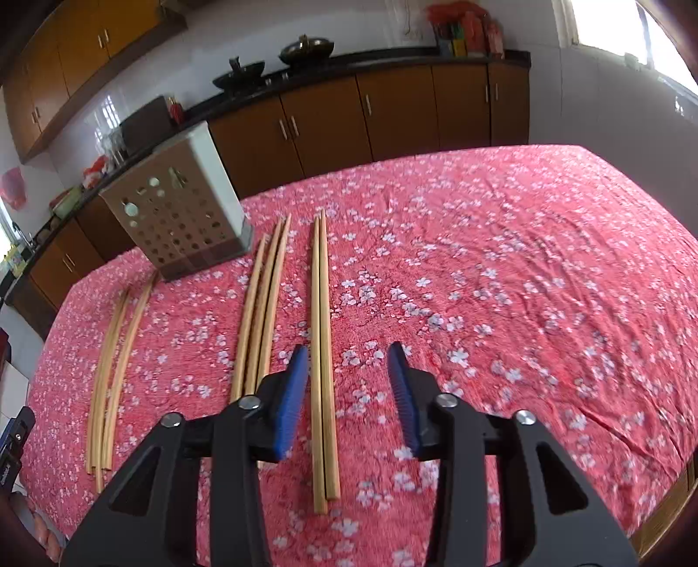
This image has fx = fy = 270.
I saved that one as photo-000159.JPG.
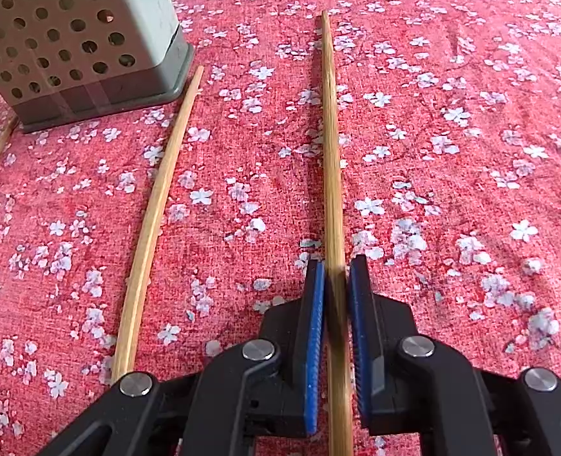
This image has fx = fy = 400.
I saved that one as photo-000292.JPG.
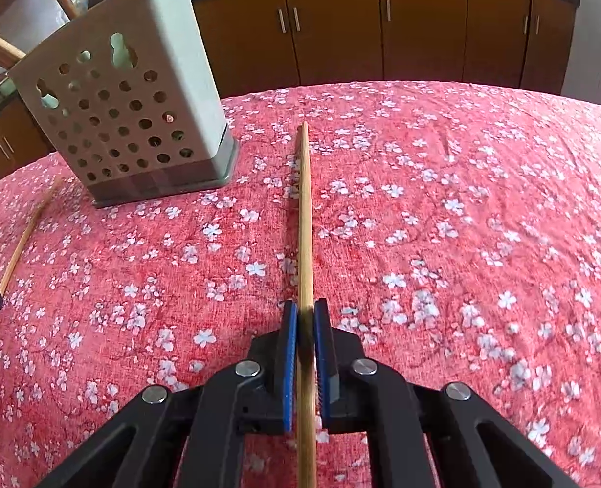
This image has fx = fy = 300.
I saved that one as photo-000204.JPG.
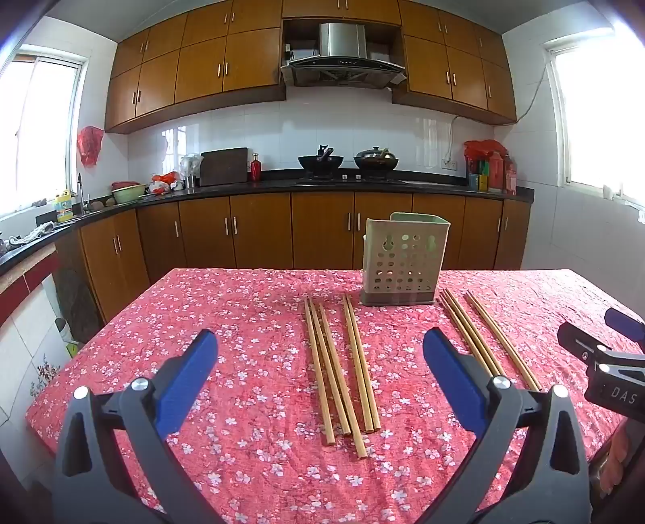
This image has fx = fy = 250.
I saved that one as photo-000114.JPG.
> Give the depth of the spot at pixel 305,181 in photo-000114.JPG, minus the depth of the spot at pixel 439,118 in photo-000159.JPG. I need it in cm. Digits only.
32.2
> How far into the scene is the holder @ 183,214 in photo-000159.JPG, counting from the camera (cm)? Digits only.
22.7
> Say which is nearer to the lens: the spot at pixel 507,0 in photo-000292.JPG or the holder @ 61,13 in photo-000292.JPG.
holder @ 61,13 in photo-000292.JPG
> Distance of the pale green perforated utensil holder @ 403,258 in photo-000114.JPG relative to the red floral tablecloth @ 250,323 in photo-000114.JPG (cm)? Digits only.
25.1
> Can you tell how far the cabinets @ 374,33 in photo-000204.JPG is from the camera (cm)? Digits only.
100.9
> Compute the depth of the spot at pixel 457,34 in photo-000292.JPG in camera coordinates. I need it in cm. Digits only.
19.7
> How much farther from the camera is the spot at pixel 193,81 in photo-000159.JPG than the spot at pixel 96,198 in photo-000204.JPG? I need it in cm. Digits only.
96.0
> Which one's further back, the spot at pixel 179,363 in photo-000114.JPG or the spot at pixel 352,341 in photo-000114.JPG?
spot at pixel 352,341 in photo-000114.JPG
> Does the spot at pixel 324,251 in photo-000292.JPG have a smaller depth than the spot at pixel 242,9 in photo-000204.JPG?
Yes
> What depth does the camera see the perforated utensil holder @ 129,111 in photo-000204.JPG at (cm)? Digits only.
14.8
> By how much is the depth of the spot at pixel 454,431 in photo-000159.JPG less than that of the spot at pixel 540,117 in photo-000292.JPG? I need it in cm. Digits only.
9.0
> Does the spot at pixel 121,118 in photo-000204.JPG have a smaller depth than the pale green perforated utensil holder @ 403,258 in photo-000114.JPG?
Yes
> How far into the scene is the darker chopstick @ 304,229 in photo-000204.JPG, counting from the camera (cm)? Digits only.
15.6
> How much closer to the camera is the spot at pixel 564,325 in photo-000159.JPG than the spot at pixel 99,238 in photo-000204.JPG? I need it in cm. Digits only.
4.4
